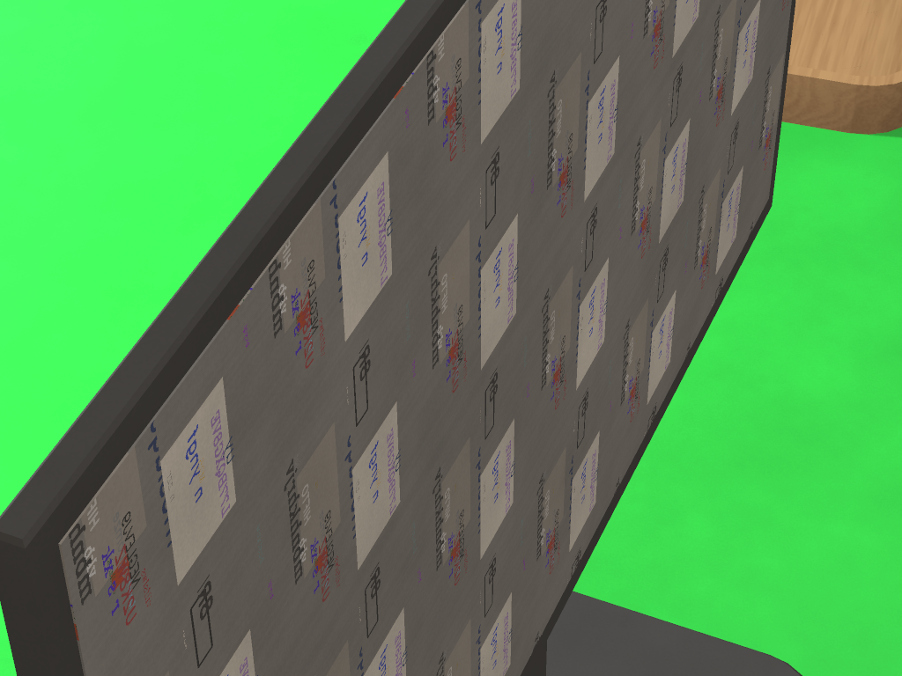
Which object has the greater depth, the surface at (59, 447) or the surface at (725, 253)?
the surface at (725, 253)
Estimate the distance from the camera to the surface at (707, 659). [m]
0.892 meters
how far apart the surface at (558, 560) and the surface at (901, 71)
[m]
0.486 meters
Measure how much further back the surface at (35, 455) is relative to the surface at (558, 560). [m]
0.241 meters
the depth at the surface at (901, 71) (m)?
1.143 meters
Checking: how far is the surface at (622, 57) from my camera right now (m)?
0.651 meters
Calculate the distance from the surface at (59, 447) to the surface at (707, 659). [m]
0.535 meters
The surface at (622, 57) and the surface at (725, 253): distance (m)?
0.232 meters
